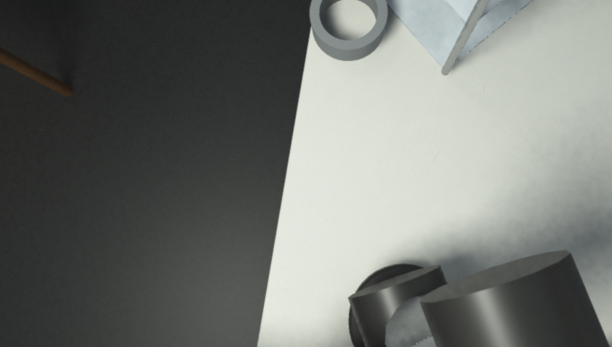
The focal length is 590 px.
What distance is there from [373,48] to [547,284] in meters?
0.490

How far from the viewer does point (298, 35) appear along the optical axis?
1523 mm

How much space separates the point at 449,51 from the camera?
31.34 inches

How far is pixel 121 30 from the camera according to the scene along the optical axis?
156.2cm

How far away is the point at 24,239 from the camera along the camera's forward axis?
4.973 feet

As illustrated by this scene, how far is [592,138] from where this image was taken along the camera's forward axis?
775mm

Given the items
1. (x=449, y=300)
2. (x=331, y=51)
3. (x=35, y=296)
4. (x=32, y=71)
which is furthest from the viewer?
(x=35, y=296)

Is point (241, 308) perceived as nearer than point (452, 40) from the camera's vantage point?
No

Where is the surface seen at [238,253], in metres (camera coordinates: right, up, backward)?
(-0.168, -0.198, -1.469)

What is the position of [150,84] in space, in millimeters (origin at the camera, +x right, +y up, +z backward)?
(-402, 230, -1538)

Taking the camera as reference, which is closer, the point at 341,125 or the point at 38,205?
the point at 341,125

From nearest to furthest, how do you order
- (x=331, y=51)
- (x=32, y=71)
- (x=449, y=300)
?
1. (x=449, y=300)
2. (x=331, y=51)
3. (x=32, y=71)

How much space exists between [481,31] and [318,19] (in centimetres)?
21.9

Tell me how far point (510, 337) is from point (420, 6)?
0.550 m

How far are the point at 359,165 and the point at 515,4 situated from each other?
0.983 feet

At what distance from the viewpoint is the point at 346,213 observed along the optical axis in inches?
31.04

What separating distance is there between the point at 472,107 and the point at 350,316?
31.8 centimetres

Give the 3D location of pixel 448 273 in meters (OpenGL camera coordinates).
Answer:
(0.184, -0.129, -0.769)

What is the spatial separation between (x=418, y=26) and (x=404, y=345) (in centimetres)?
44.2

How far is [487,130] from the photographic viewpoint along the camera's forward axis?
0.787 m

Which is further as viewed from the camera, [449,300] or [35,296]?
[35,296]

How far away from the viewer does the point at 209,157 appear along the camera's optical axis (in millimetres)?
1504

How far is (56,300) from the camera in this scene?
1.491 meters
